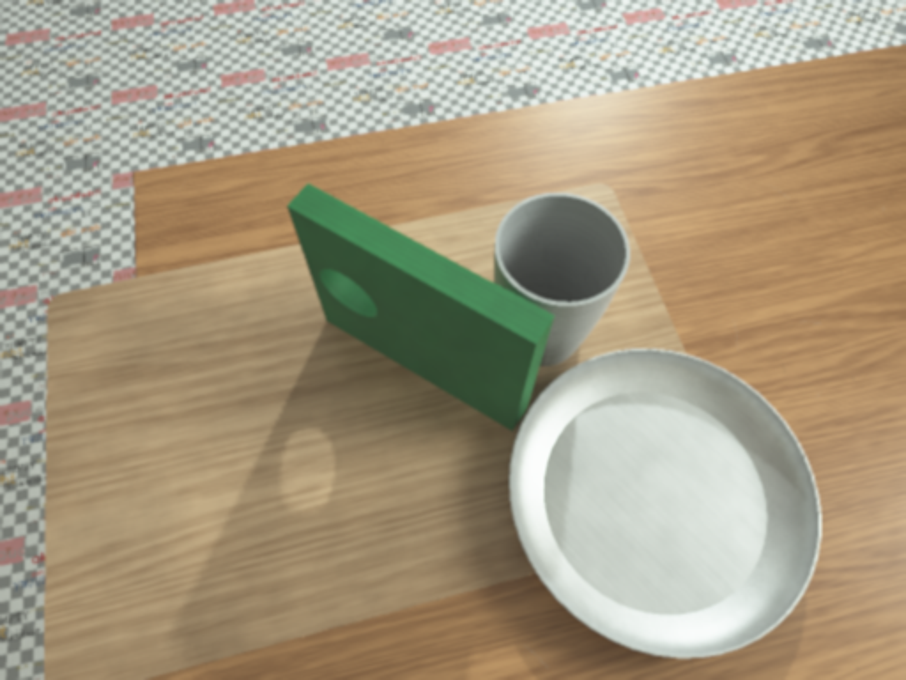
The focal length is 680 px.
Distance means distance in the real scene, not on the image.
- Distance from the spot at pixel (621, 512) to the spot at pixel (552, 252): 19.2 cm
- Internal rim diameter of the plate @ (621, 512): 20.4 cm
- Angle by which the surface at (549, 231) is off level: 86 degrees
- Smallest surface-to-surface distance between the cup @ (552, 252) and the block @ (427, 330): 2.0 cm
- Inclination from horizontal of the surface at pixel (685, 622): 22 degrees
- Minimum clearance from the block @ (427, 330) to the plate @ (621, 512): 0.4 cm
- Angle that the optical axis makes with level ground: 64 degrees
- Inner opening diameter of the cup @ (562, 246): 8.1 cm
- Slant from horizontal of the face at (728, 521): 0 degrees
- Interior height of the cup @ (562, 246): 11.3 cm
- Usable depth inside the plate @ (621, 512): 2.3 cm
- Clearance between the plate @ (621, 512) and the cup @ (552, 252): 1.1 cm
